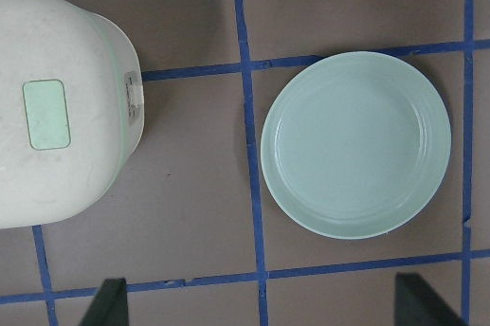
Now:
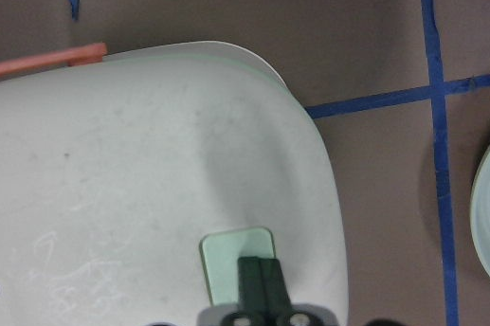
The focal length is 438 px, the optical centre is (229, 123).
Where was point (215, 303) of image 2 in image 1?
[29, 123]
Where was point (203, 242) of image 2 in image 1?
[24, 85]
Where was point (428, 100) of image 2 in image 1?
[240, 73]
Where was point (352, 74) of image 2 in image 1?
[188, 49]
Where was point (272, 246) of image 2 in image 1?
[63, 92]
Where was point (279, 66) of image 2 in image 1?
[138, 39]
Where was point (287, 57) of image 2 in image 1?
[144, 33]
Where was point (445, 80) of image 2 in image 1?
[251, 59]
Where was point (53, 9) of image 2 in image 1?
out of view
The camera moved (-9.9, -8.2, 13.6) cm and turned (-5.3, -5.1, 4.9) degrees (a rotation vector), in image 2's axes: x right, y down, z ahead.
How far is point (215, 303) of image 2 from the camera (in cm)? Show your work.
Match in image 1: (29, 123)
Lens distortion: small
Without the rotation = (29, 123) rotated by (5.3, 5.1, -4.9) degrees = (73, 98)
Shift in y = 98 - 303 = -205 px
Pixels from centre = 98 - 123 = -25 px
Depth = (focal length × move down - pixels from centre × move ahead) / shift = (438 × (-8.2) - (-25) × 13.6) / (-205) = (-3591.6 - (-340)) / (-205) = -3251.6 / (-205) = 15.9 cm
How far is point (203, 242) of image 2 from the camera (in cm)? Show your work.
Match in image 1: (24, 85)
Lens distortion: small
Without the rotation = (24, 85) rotated by (5.3, 5.1, -4.9) degrees = (64, 62)
Shift in y = 62 - 242 = -180 px
Pixels from centre = 62 - 123 = -61 px
Depth = (focal length × move down - pixels from centre × move ahead) / shift = (438 × (-8.2) - (-61) × 13.6) / (-180) = (-3591.6 - (-829.6)) / (-180) = -2762 / (-180) = 15.3 cm
